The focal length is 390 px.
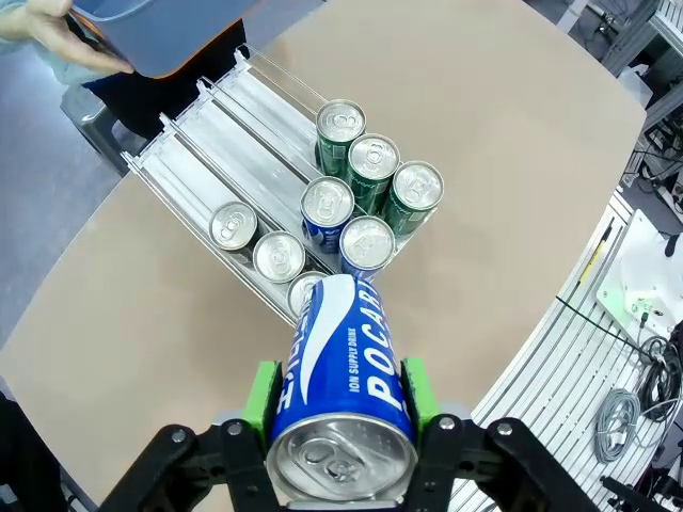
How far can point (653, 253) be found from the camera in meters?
0.56

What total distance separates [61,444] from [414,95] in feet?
2.56

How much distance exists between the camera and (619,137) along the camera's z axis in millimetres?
553

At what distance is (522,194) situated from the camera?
1.719 ft

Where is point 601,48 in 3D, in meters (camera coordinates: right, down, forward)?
(1.551, -1.271, 1.681)

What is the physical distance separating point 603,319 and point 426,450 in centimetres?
73.5

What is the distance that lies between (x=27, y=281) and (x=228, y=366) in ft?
4.98

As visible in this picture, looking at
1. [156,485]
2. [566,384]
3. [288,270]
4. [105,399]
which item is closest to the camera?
[156,485]

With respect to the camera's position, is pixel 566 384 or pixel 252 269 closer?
pixel 252 269

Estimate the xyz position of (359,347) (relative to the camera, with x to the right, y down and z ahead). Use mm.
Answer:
(6, 33, 143)

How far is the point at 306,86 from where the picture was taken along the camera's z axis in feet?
1.77

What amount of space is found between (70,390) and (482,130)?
2.436 feet

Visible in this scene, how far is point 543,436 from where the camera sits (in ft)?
1.94

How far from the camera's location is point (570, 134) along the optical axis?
0.55 m

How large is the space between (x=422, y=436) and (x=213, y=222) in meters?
0.33

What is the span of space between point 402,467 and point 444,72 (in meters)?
0.60

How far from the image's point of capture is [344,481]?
0.11 m

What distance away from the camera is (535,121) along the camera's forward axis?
1.795 ft

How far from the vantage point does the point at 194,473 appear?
0.10m

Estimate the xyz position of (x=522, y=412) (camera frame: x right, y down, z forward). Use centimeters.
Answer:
(32.0, 27.2, 60.0)

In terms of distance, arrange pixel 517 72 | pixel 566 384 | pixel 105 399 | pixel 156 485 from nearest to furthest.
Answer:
pixel 156 485
pixel 105 399
pixel 517 72
pixel 566 384

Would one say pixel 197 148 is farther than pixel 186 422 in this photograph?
Yes

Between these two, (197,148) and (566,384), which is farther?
(566,384)
